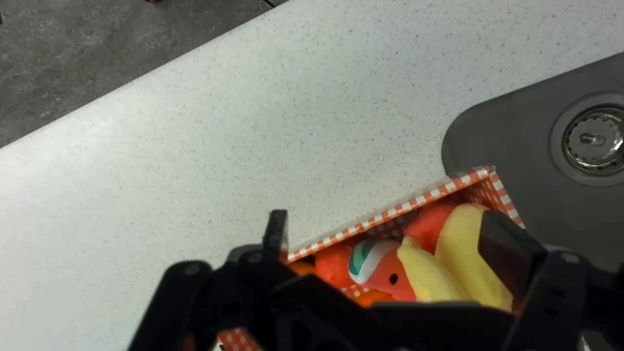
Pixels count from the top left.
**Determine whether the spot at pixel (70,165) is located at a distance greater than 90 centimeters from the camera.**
no

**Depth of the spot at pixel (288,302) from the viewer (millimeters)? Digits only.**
90

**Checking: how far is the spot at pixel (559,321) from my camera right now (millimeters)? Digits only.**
81

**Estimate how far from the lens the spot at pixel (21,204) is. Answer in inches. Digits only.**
18.0

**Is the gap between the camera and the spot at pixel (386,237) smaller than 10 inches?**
no

